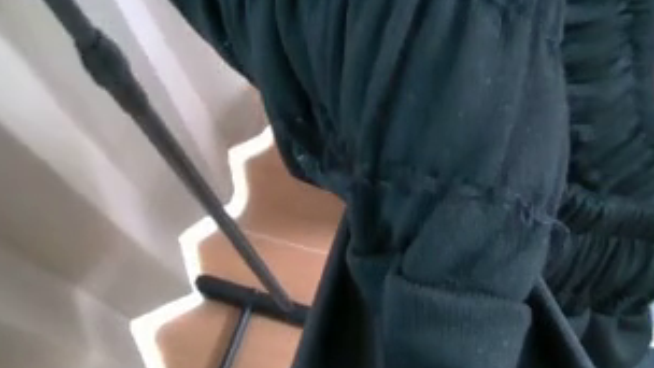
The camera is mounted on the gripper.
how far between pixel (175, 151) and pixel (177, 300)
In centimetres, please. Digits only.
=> 69.0
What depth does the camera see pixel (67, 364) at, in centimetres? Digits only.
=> 100.3
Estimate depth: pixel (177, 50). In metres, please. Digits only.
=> 1.136
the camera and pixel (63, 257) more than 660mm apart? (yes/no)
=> yes
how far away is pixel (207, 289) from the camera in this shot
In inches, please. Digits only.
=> 53.3
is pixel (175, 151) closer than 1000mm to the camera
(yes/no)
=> yes
